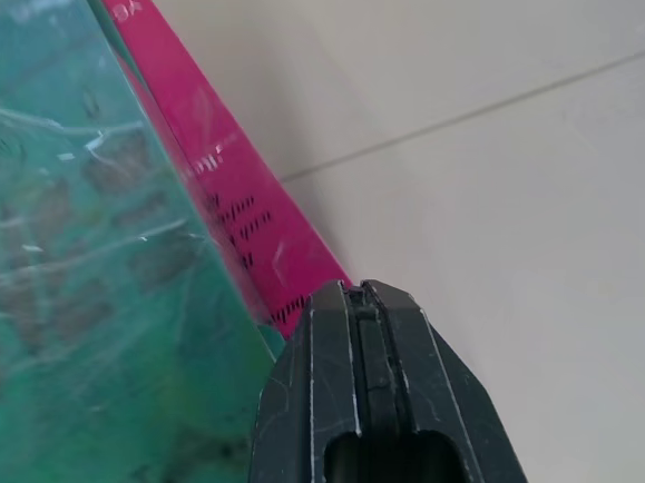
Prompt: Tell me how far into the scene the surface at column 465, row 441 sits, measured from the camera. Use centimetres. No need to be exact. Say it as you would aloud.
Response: Six centimetres.

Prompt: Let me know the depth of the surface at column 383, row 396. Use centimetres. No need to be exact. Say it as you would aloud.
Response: Six centimetres.

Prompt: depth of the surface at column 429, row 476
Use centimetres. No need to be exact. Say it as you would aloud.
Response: Six centimetres.

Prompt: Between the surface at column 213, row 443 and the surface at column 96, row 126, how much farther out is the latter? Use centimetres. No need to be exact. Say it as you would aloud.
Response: Three centimetres.

